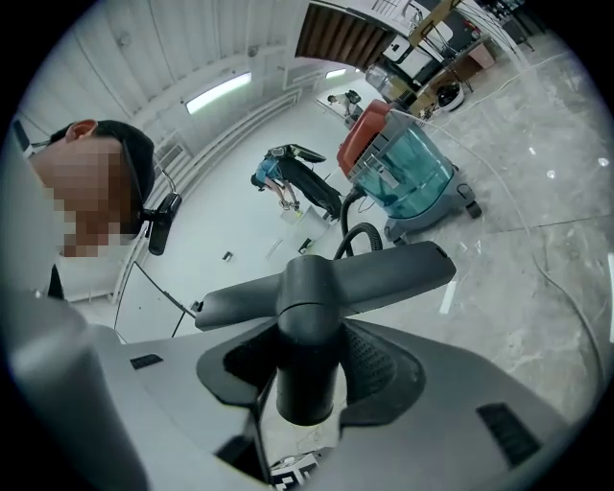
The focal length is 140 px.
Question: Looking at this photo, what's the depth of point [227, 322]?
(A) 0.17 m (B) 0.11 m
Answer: (B)

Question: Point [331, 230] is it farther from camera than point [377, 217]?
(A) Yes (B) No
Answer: (A)

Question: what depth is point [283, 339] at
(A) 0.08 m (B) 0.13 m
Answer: (A)

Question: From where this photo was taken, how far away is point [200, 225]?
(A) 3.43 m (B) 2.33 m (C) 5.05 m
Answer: (B)

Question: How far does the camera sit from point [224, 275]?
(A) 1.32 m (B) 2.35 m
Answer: (B)

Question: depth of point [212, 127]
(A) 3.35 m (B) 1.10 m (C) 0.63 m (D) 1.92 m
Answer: (D)

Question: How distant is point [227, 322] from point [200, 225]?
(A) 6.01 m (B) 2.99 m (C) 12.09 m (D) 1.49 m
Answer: (B)

